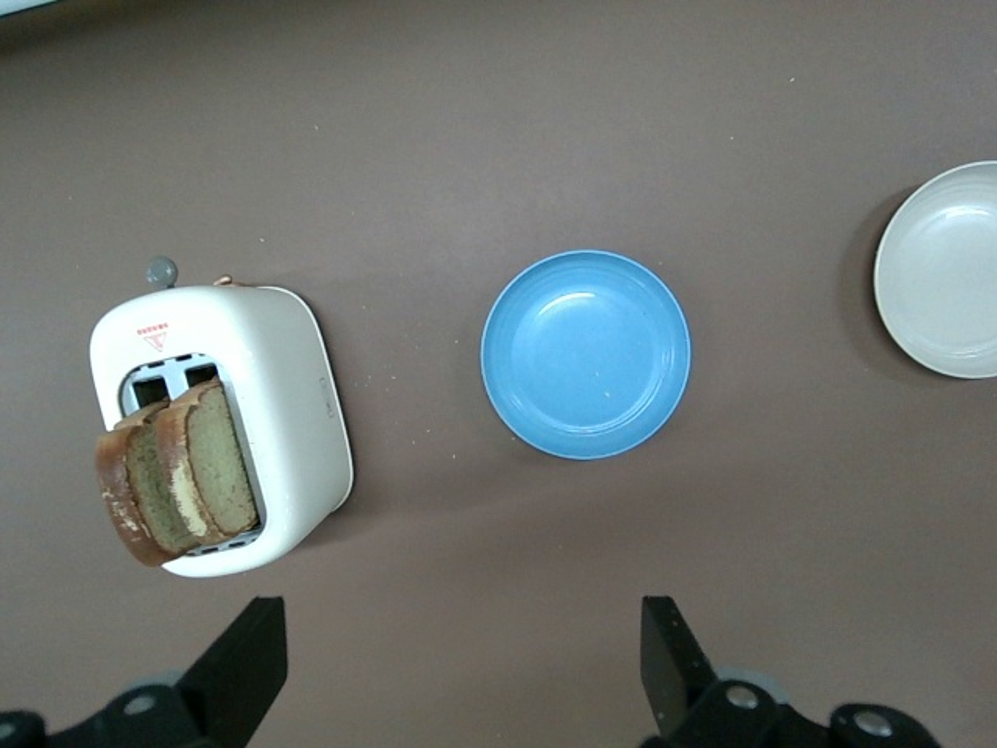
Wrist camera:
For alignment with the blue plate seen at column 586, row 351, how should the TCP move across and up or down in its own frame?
9.0 cm to the right / 5.3 cm up
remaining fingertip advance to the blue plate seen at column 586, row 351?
~43.2 cm
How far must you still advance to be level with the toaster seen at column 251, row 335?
~29.7 cm
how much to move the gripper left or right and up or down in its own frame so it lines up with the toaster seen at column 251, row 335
18.1 cm to the left / 7.0 cm up
